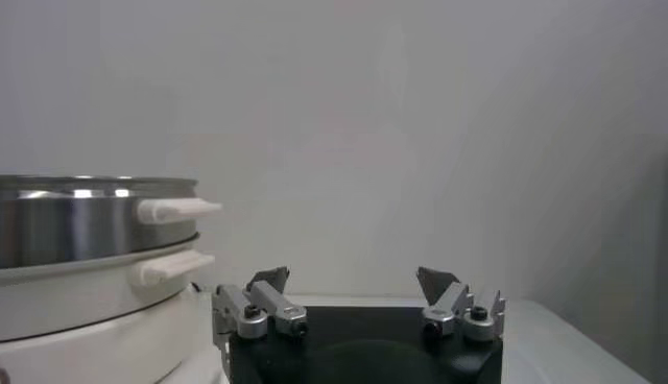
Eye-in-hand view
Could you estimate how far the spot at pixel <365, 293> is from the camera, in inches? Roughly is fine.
About 26 inches
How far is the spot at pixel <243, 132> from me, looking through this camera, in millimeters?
About 680 millimeters
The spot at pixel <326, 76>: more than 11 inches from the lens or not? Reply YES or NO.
YES
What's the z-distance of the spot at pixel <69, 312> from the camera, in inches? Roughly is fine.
About 11 inches
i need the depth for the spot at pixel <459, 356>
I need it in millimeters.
About 132 millimeters
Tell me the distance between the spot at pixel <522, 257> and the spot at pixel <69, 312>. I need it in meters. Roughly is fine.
About 0.67 meters
